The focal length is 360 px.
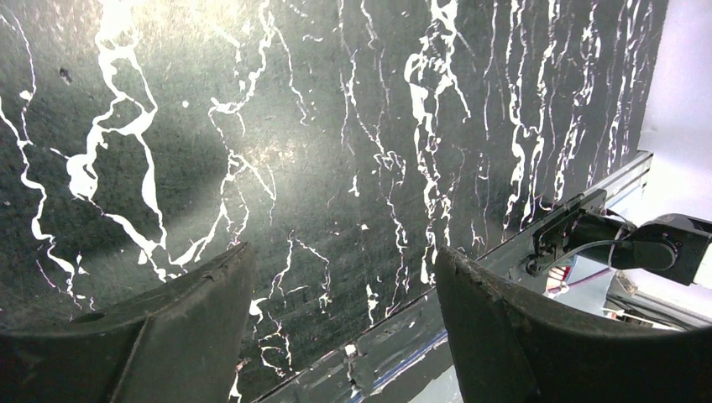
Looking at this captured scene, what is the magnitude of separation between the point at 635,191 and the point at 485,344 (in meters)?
0.757

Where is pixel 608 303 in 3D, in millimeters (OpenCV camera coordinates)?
(561, 213, 776)

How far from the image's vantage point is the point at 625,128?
1.842 ft

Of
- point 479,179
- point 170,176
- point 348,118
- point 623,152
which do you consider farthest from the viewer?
point 623,152

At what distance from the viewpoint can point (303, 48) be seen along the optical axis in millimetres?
213

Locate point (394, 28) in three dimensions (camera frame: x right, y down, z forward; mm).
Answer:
(31, -122, 248)

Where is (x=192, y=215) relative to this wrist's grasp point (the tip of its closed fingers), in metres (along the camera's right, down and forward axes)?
(-0.084, -0.012, 0.051)

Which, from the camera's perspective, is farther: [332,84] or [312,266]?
[312,266]

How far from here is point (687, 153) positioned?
61.4 cm

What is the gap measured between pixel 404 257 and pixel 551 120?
0.251 metres

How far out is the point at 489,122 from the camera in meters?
0.341

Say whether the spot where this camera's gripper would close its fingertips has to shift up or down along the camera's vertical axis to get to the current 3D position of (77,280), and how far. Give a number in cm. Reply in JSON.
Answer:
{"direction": "down", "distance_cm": 1.9}

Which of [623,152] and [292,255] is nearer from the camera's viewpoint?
[292,255]

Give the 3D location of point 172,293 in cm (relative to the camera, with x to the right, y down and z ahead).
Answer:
(-4.4, 2.2, 9.0)

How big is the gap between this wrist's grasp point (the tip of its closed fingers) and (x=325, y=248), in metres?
0.115

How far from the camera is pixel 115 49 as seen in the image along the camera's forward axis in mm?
160

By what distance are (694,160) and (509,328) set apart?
77.7 cm

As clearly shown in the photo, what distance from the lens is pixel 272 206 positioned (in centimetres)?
22.8

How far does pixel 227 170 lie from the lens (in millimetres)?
205

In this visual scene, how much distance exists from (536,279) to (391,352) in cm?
27.4

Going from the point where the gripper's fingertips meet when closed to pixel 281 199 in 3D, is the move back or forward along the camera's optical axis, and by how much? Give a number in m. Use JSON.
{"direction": "forward", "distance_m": 0.081}

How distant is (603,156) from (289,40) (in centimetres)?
52.8

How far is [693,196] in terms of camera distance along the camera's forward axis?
63.3cm

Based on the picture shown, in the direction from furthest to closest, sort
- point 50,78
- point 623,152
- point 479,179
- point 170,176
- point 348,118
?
1. point 623,152
2. point 479,179
3. point 348,118
4. point 170,176
5. point 50,78

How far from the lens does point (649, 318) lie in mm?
735

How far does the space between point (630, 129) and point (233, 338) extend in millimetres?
690

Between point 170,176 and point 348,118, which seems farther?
point 348,118
